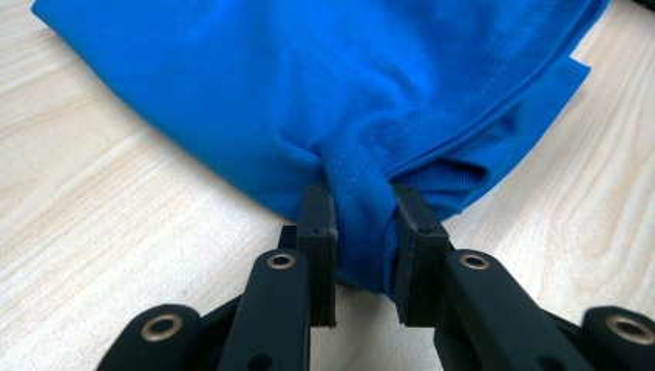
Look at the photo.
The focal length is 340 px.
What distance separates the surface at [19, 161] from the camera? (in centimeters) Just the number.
12
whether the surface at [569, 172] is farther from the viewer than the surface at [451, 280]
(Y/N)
Y
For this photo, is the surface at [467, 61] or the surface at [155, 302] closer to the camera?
surface at [155, 302]
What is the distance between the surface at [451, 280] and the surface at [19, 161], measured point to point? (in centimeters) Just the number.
15
